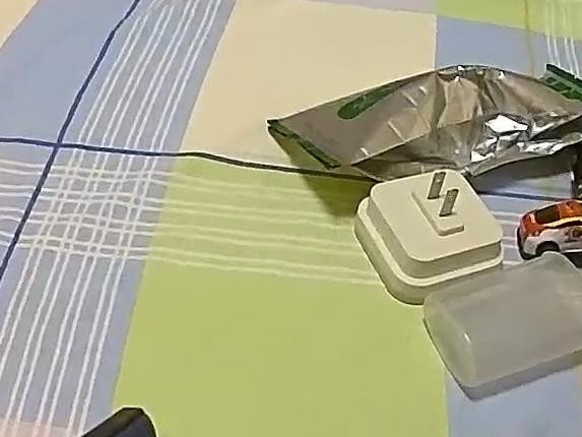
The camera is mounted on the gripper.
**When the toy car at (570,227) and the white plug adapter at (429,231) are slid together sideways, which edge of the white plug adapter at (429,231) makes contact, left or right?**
right

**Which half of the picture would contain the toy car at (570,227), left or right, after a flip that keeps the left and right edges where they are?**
right

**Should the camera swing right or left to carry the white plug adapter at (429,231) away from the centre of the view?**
left

